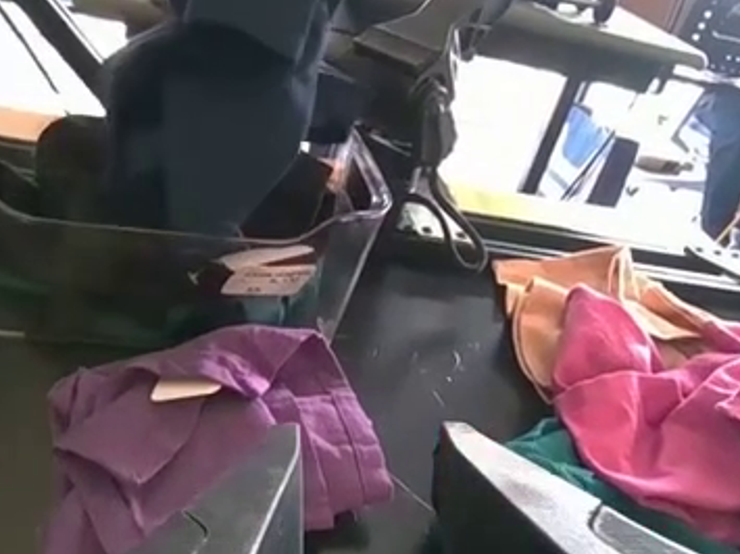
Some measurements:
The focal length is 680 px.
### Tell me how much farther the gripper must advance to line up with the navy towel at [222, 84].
About 24.4 cm.

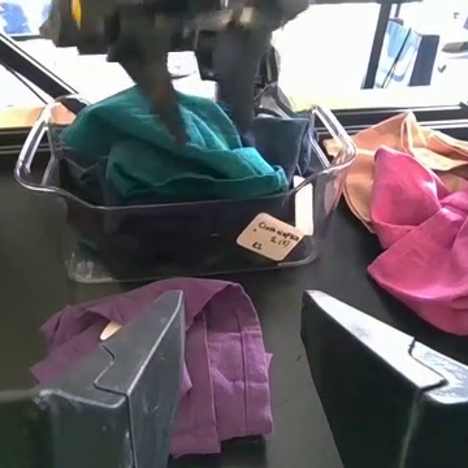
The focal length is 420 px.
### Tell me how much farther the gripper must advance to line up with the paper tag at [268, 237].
About 21.4 cm.

